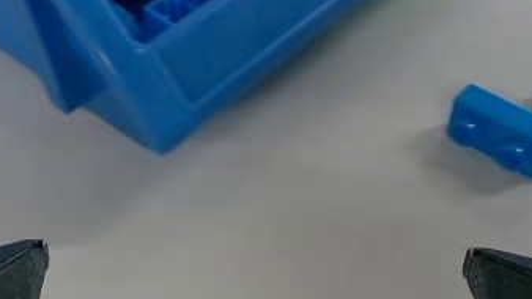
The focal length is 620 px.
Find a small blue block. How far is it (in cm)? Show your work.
Pixel: (488, 123)
Endpoints: (491, 157), (515, 103)
Size in the image = √((515 − 491)² + (157 − 103)²) = 59 px
Actual size ≈ 1.7 cm
Depth = focal length × actual size / size in the image = 620 × 1.7 / 59 = 17.9 cm
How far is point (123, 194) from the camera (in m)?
0.20
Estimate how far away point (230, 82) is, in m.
0.19
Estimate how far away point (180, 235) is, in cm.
18.9
